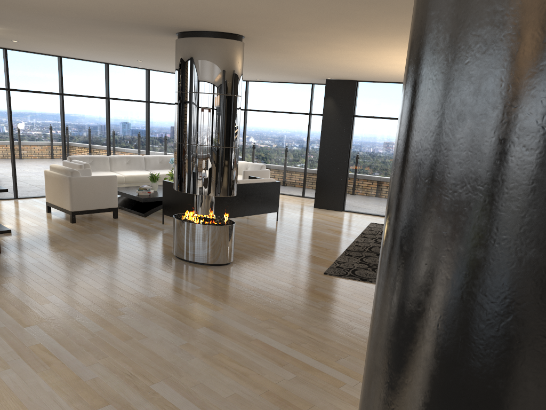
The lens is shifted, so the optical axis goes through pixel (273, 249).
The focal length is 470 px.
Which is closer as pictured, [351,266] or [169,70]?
[351,266]

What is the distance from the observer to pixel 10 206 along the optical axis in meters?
8.47

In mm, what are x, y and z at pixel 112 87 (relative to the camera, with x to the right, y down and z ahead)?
(-3455, -3484, 10115)

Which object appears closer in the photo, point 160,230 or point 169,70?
point 160,230

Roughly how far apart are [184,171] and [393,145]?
5.49m

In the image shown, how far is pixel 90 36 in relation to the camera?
6.26m

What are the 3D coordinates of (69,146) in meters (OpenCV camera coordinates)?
(-4.21, -2.14, 9.74)

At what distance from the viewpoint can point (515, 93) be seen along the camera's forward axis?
828 millimetres

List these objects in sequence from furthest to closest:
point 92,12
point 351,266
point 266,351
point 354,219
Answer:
point 354,219 → point 351,266 → point 92,12 → point 266,351

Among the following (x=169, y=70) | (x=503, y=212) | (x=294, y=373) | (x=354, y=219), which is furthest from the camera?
(x=169, y=70)

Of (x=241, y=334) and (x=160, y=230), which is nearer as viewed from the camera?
(x=241, y=334)

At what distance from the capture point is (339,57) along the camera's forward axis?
258 inches

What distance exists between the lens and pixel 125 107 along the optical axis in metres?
10.4

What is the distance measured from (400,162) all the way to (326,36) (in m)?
4.54

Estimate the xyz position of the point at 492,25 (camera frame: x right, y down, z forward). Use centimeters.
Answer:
(39, -39, 83)

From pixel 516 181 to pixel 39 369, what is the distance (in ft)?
11.3

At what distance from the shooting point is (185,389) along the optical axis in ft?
10.7

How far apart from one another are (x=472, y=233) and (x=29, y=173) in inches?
393

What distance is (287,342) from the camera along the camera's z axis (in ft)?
13.3

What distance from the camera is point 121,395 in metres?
3.14

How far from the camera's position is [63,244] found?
6.44m

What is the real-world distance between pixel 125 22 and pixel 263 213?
416 centimetres

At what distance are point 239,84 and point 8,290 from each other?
3.34 m
